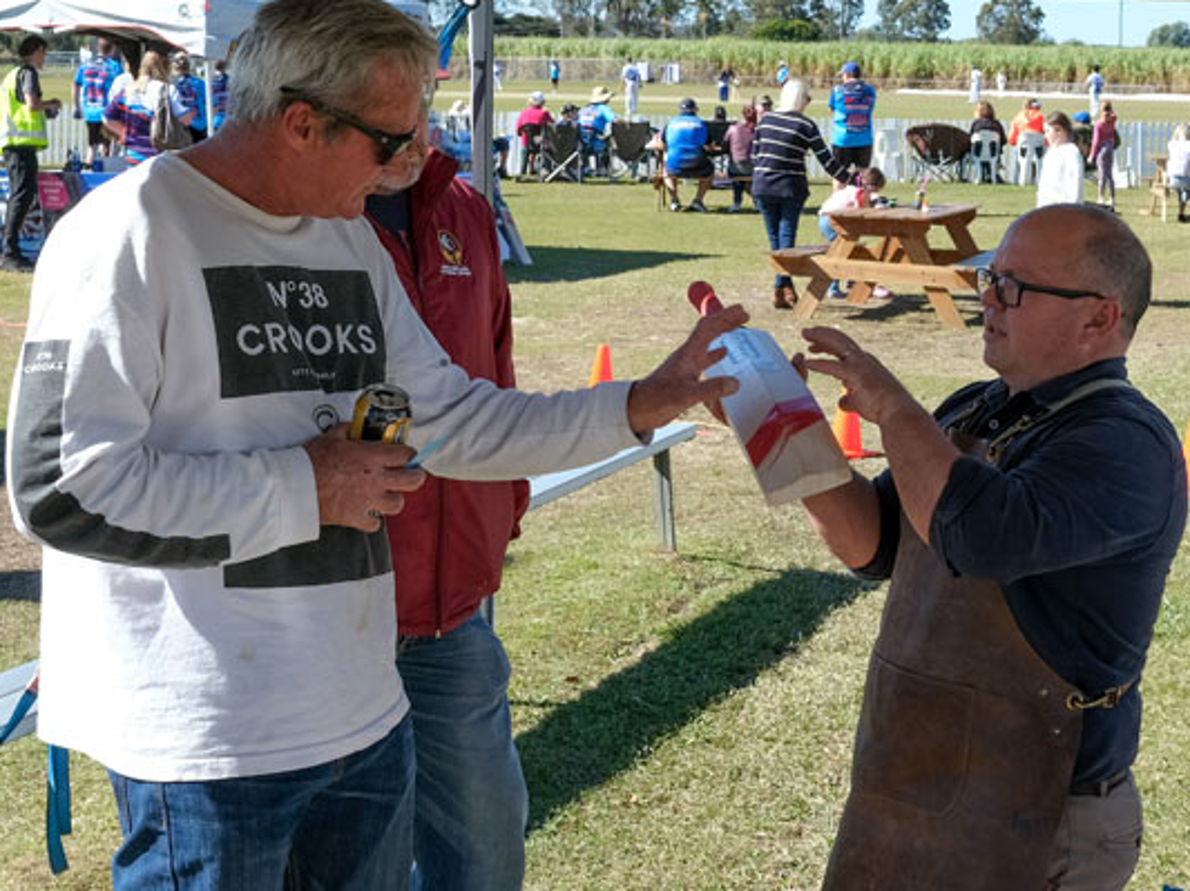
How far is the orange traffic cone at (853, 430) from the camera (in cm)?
878.1
